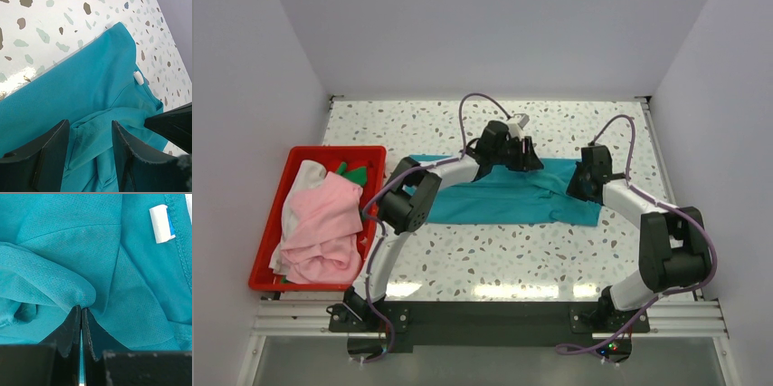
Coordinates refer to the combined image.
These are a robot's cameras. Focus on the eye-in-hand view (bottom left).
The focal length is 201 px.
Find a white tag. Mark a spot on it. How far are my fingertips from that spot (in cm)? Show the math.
Where the fingertips would meet: at (81, 312), depth ≈ 14.9 cm
White tag: at (162, 224), depth ≈ 14.1 cm
Forward = object depth - fingertip depth = 14.1 - 14.9 = -0.8 cm
Right of the fingertips ≈ 5.7 cm
Down from the fingertips ≈ -6.3 cm
Total distance = √(forward² + right² + down²) = √((-0.8)² + 5.7² + (-6.3)²) = 8.5 cm
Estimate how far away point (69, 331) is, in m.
0.096
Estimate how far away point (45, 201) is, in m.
0.153
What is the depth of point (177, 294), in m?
0.158
